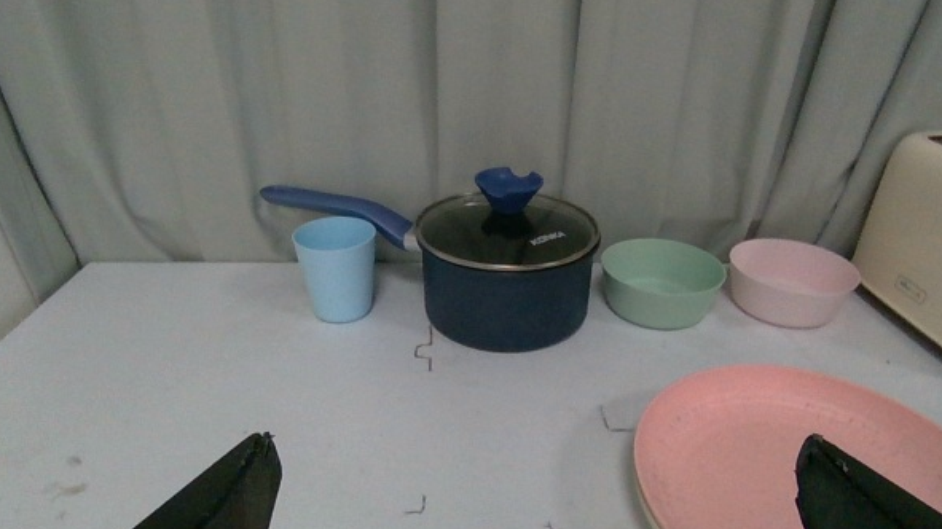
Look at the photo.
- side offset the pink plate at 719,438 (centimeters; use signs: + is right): 17.3
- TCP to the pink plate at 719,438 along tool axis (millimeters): 268
